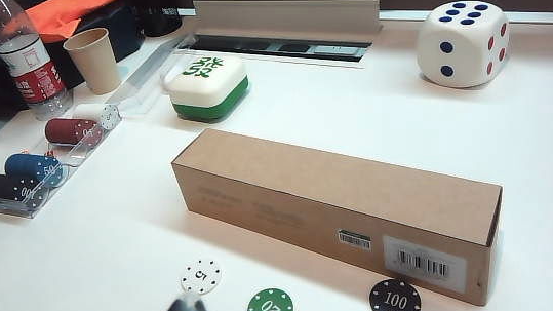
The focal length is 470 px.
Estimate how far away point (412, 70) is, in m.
0.635
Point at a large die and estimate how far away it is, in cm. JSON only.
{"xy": [464, 34], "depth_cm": 53.5}
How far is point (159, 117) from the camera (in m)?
0.691
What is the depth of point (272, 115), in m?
0.626
